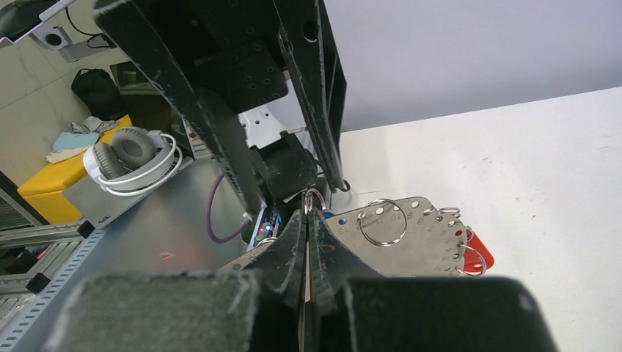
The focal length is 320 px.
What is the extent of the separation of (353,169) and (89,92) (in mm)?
2655

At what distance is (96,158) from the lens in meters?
0.688

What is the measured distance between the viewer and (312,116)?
0.157 metres

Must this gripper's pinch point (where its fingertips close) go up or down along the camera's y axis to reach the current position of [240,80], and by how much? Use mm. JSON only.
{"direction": "up", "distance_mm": 72}

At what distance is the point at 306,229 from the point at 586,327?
33.6cm

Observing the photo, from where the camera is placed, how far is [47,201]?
6.506 ft

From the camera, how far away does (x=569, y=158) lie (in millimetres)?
466

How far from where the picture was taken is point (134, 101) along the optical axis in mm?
816

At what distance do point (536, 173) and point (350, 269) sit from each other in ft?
1.627

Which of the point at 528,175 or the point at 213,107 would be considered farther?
the point at 528,175

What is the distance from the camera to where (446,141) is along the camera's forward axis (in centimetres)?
57.1

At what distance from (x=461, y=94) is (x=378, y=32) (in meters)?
0.232

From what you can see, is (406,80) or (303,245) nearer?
(303,245)

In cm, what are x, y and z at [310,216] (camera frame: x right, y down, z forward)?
(0.0, 1.6, 13.2)

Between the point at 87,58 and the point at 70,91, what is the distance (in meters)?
0.299

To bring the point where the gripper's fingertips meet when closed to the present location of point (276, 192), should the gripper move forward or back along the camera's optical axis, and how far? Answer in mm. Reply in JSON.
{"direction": "forward", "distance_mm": 268}

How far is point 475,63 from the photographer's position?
2.105 ft

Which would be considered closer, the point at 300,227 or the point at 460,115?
the point at 300,227

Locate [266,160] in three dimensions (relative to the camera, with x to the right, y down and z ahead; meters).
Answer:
(-0.058, -0.023, 0.411)

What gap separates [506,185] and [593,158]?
0.132m

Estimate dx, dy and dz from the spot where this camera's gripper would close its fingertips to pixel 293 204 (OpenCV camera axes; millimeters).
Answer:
(-25, 20, 305)

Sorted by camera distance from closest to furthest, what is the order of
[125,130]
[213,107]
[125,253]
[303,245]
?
[303,245] < [213,107] < [125,253] < [125,130]

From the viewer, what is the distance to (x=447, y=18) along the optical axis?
1.941 ft

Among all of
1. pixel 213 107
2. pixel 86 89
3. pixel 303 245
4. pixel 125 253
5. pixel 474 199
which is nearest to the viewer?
pixel 303 245

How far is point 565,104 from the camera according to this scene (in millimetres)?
567

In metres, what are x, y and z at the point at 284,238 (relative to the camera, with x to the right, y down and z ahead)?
(-0.009, 0.020, 0.104)

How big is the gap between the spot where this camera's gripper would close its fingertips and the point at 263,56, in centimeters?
8.8
